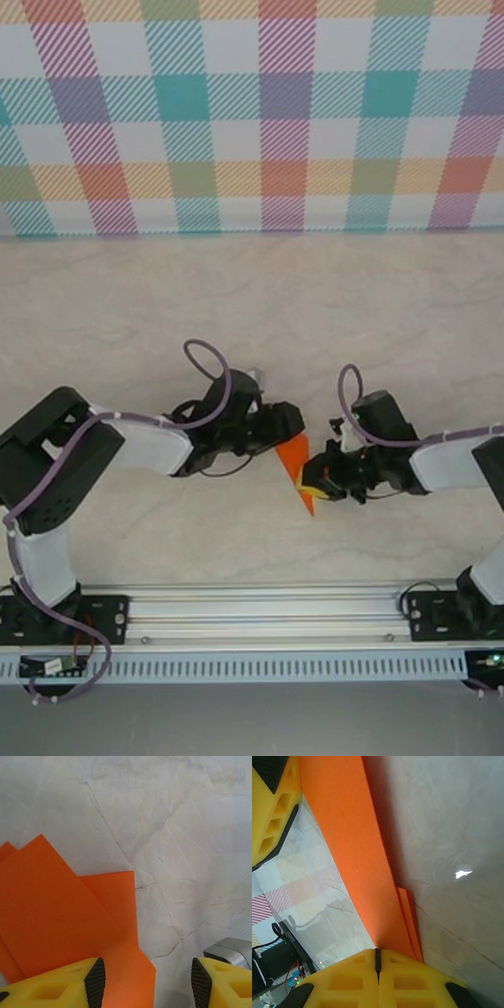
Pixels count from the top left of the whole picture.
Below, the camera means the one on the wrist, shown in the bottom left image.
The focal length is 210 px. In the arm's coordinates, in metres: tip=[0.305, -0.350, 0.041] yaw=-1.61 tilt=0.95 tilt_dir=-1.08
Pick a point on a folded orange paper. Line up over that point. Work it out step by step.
Folded orange paper: at (55, 909)
Spot straight below the gripper: (116, 958)
Gap right in the picture ≈ -0.030 m
Gap up in the picture ≈ 0.028 m
Picture right, in the arm's axes = (cos(yaw), sin(yaw)) = (cos(-1.61), sin(-1.61)) = (-0.039, -0.999)
Picture up, in the arm's axes = (-sin(yaw), cos(yaw)) = (0.999, -0.039)
Move = gap right × picture right + gap up × picture up = -0.030 × (-0.039, -0.999) + 0.028 × (0.999, -0.039) = (0.029, 0.029) m
Target = tip + move = (0.305, -0.350) + (0.029, 0.029) = (0.334, -0.321) m
Length of the move = √(0.029² + 0.029²) = 0.041 m
Lined up before the move (within 0.02 m)? 0.041 ≥ 0.02, so no
